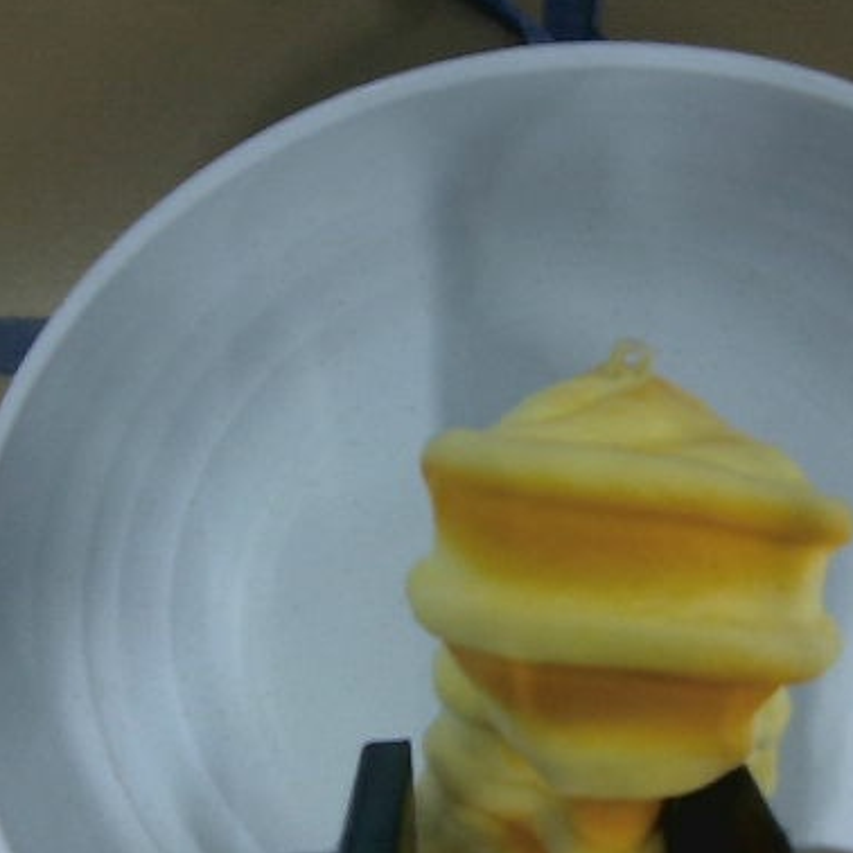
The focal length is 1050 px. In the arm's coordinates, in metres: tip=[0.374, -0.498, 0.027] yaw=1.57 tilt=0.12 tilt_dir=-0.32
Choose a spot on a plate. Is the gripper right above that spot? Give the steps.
Plate: pixel (186, 637)
Spot straight below the gripper: (546, 802)
Gap right in the image: about -0.063 m
Gap up in the image: about 0.015 m
Image right, in the arm's axes = (cos(yaw), sin(yaw)) = (cos(1.57), sin(1.57)) = (0.001, 1.000)
Image up, in the arm's axes = (-sin(yaw), cos(yaw)) = (-1.000, 0.001)
Move = gap right * image right + gap up * image up = -0.063 * (0.001, 1.000) + 0.015 * (-1.000, 0.001) = (-0.015, -0.063) m
New position = tip + move = (0.374, -0.498) + (-0.015, -0.063) = (0.359, -0.561) m
Length of the move = sqrt((-0.015)^2 + (-0.063)^2) = 0.065 m
Lined up (within 0.02 m)? 0.065 >= 0.02, so no
